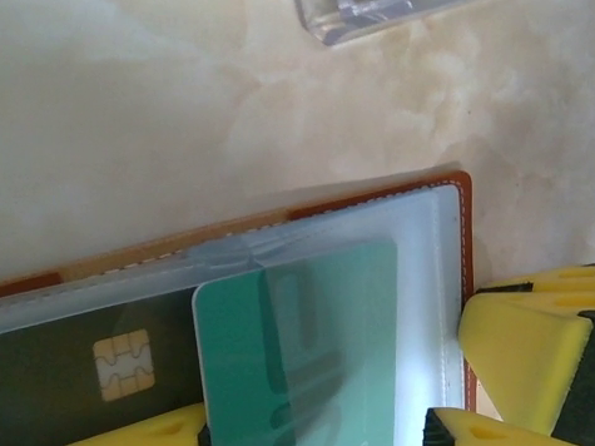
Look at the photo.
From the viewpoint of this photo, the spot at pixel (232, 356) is 81mm away.
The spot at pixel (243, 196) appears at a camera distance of 98mm.
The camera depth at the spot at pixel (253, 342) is 83mm.
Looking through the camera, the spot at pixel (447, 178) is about 131mm away.
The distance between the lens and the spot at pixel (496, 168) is 143mm.
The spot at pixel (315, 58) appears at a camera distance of 102mm.
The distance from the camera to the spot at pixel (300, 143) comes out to 103mm.
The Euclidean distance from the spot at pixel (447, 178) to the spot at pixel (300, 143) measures 49mm.
